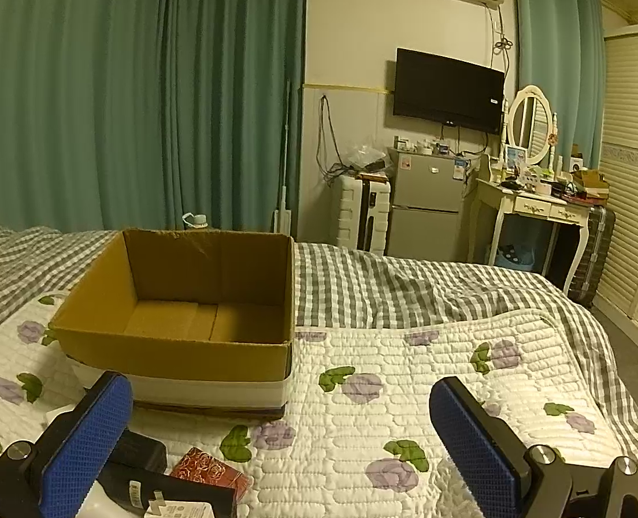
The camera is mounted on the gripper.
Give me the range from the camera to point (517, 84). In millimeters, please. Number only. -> 1928
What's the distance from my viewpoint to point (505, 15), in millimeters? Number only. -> 1773
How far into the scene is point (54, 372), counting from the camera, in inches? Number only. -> 12.3
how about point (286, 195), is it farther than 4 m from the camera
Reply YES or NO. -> NO.
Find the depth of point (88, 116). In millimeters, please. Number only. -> 1282
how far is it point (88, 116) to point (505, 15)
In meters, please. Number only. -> 2.602
